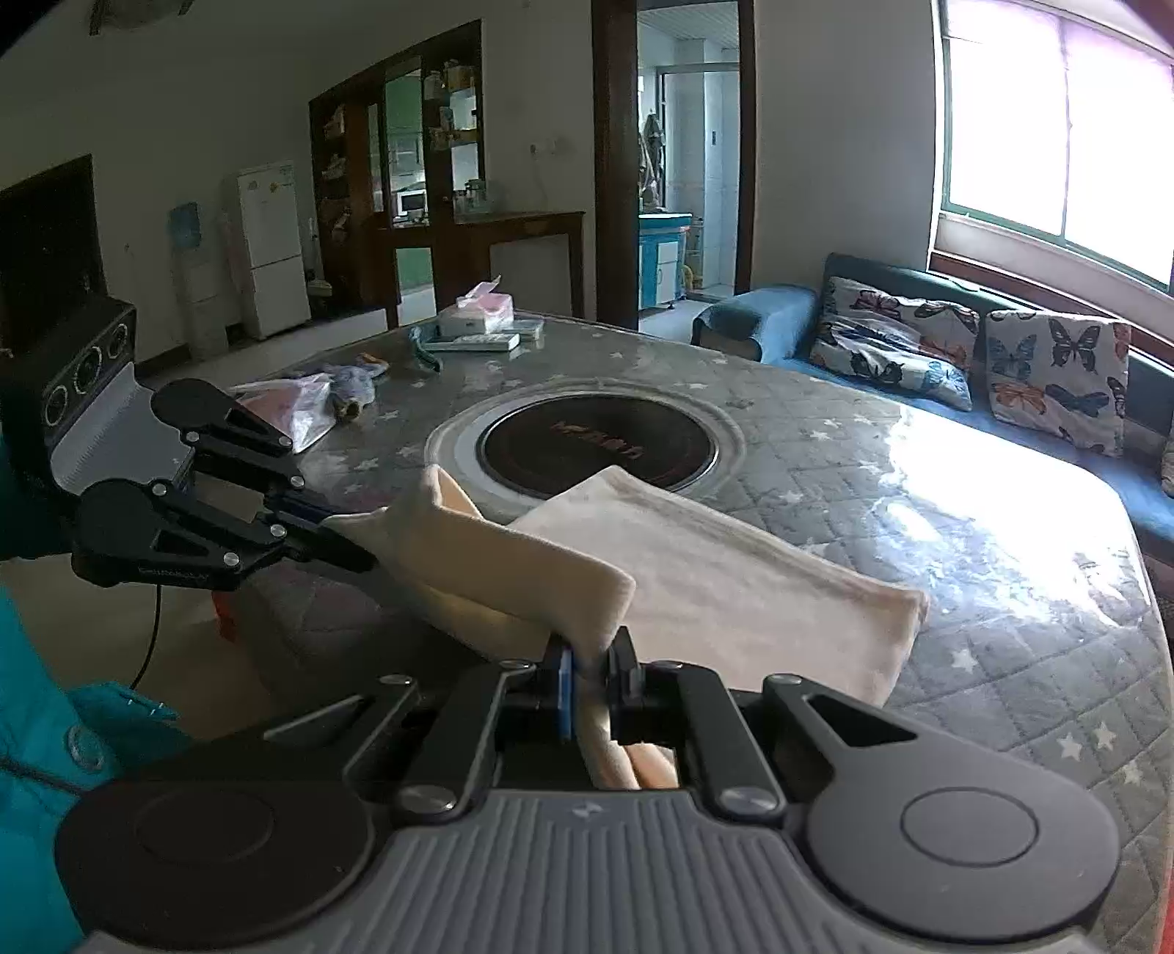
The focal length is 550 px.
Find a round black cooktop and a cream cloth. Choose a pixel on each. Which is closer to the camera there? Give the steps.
Round black cooktop: at (556, 442), depth ≈ 53.5 cm
Cream cloth: at (727, 597), depth ≈ 33.2 cm
Depths: 33.2 < 53.5
Closer to the camera: cream cloth
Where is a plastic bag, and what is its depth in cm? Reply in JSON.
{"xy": [295, 405], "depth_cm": 51.4}
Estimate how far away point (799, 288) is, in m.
1.874
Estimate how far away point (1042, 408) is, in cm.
134.3
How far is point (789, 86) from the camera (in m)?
1.607
